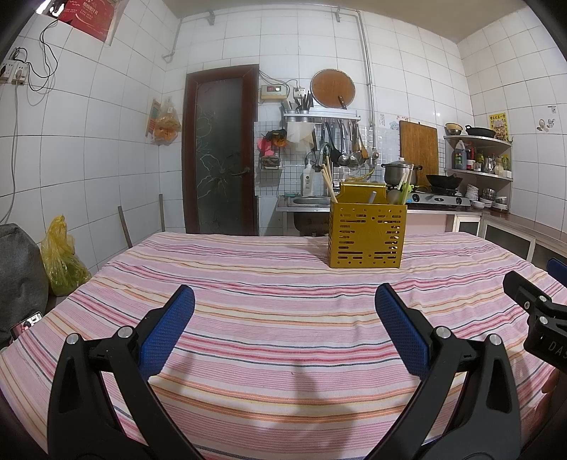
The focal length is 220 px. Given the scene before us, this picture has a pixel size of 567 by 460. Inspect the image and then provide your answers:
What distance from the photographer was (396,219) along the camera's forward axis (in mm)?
384

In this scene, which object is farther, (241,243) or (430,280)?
(241,243)

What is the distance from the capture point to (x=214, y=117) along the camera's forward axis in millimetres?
1593

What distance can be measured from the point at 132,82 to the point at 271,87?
1.111 meters

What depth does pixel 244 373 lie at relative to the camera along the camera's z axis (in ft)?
0.563

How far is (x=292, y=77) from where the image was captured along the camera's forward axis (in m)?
1.489

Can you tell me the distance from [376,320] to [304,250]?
270 mm

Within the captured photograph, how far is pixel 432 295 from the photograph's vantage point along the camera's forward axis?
279 millimetres

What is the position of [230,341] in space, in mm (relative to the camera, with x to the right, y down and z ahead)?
(-60, 131, 217)

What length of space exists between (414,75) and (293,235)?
1.892 metres

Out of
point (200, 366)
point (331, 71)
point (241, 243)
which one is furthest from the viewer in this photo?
point (331, 71)

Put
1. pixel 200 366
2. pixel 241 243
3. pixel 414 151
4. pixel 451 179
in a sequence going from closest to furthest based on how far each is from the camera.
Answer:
pixel 200 366, pixel 241 243, pixel 451 179, pixel 414 151

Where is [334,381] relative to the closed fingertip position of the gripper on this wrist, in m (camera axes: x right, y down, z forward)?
(0.048, 0.110, 0.030)

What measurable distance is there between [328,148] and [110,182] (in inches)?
59.88

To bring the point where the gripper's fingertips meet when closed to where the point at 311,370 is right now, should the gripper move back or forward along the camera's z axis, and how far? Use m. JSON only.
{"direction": "forward", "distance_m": 0.046}

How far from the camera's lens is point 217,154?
1.665 meters

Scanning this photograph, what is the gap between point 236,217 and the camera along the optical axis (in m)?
1.782

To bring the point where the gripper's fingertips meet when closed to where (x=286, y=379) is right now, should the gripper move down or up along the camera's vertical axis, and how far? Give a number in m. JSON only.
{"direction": "down", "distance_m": 0.109}

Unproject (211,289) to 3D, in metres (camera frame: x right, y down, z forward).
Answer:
(-0.116, 0.102, 0.326)

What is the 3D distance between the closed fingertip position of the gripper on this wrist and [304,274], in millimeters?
263

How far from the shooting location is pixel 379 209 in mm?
384

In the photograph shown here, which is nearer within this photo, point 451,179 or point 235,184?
point 451,179

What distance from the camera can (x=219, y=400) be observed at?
0.137 metres

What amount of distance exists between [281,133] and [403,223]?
4.330 feet

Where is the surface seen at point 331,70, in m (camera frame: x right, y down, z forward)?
(0.398, -1.279, 1.442)

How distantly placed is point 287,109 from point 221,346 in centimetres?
165.4

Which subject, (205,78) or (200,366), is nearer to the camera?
(200,366)
